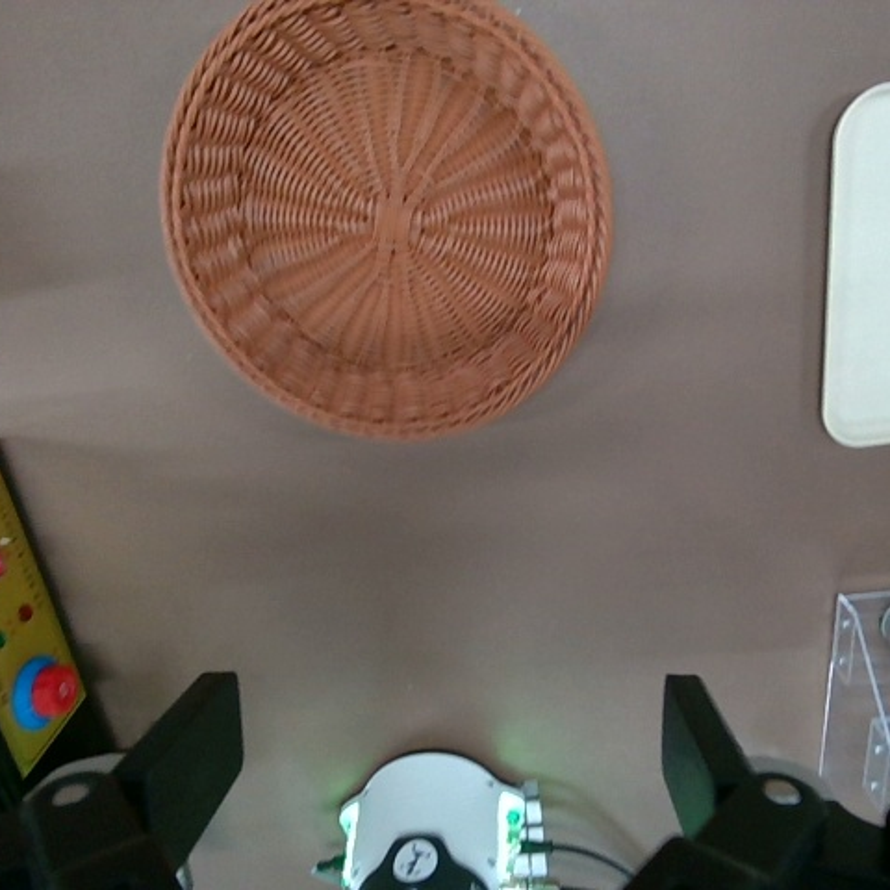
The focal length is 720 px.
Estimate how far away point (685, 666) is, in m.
0.68
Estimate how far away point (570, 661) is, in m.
0.67
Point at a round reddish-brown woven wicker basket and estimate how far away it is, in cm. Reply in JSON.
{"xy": [388, 217], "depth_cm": 50.5}
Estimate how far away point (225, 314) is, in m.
0.50
